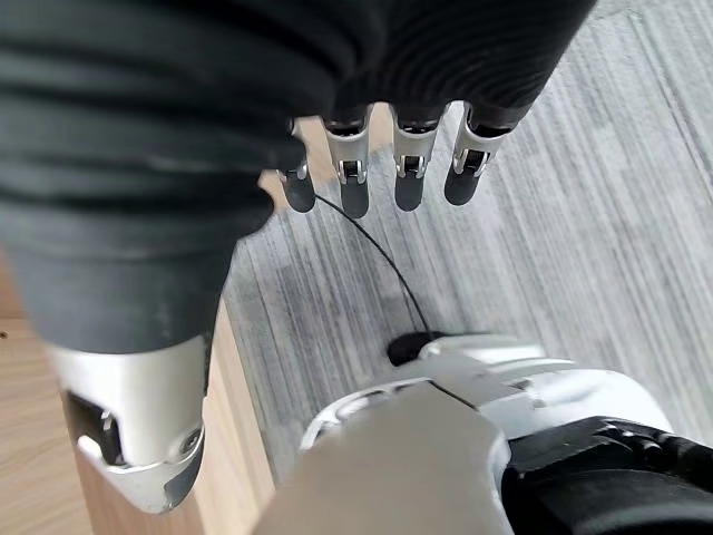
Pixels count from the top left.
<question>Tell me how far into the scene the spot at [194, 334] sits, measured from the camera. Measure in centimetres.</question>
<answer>7.2</answer>
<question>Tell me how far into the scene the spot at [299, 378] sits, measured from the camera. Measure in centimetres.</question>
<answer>65.2</answer>
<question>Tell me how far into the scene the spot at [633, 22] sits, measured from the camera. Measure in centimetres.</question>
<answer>55.0</answer>
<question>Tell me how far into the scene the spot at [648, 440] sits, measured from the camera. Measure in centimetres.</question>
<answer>12.6</answer>
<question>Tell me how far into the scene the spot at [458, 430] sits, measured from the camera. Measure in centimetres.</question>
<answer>13.1</answer>
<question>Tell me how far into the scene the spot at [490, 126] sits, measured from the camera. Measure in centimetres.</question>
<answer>11.5</answer>
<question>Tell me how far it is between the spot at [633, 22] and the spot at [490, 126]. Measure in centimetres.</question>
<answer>71.1</answer>
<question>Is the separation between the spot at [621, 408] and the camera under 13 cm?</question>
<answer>No.</answer>
